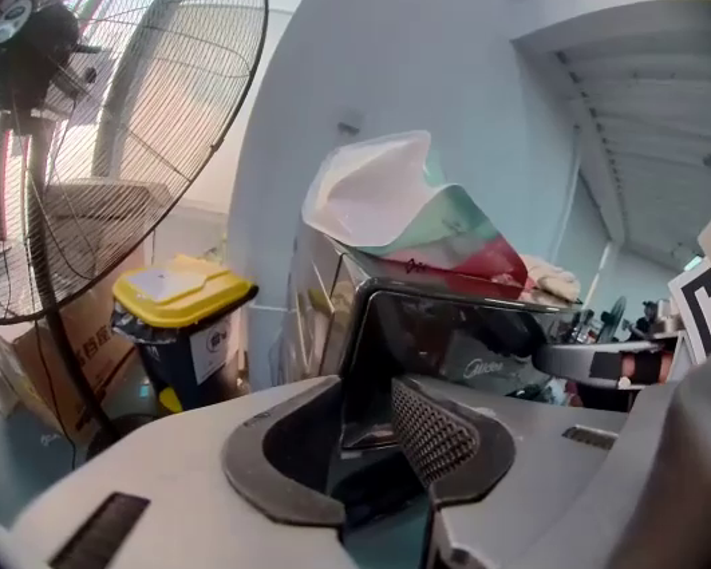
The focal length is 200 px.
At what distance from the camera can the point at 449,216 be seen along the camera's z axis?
9.5cm

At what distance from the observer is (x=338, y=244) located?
124 mm

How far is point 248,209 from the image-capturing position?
66.4cm

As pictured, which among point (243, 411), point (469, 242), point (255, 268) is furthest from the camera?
point (255, 268)

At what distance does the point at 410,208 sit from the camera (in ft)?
0.322

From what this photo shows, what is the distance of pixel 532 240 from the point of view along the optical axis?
1.246 meters

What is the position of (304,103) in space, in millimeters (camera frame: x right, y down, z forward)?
(-191, -663, 579)

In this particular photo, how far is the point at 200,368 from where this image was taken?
0.522 meters

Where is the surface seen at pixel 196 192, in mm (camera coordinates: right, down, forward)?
(-849, -483, 856)

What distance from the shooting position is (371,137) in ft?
2.273

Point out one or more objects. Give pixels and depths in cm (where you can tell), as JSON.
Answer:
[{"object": "yellow-lidded bin", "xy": [174, 305], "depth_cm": 41.7}, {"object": "standing fan", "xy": [74, 137]}]

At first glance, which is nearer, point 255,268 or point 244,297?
point 244,297

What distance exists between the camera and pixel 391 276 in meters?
0.097

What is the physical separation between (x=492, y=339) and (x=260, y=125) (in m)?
0.868

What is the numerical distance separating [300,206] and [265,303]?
41.0 centimetres

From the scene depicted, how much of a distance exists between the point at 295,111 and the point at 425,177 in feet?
2.609

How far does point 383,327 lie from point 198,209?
4.089 feet

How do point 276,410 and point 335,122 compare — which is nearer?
point 276,410
